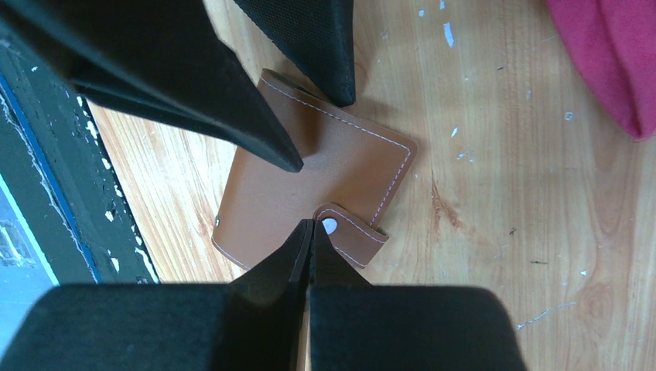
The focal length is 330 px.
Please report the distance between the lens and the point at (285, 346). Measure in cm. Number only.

5.7

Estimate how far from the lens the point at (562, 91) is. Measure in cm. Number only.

12.1

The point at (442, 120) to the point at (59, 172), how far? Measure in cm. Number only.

26.3

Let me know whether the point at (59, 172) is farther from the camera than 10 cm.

Yes

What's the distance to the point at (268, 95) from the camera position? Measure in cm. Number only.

14.8

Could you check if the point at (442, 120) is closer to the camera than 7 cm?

No

